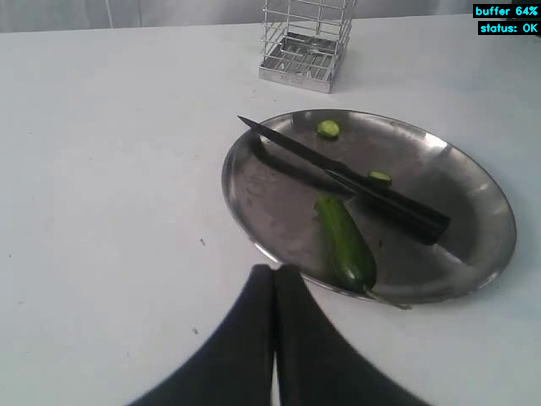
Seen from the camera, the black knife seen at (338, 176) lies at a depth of 38.3 centimetres.
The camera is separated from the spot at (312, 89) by 57.8 centimetres.
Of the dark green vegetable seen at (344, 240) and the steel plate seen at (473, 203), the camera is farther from the steel plate.
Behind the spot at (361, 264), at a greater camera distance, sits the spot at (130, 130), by 16.3 centimetres.
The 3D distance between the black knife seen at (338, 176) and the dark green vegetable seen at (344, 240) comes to 9.4 centimetres.
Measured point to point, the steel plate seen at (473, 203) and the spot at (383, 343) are 18.0 centimetres apart.
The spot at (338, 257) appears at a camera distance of 29.7 centimetres.
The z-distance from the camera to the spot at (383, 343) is 26.6 centimetres.
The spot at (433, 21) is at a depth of 90.0 centimetres.
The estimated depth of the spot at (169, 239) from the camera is 32.3 centimetres.
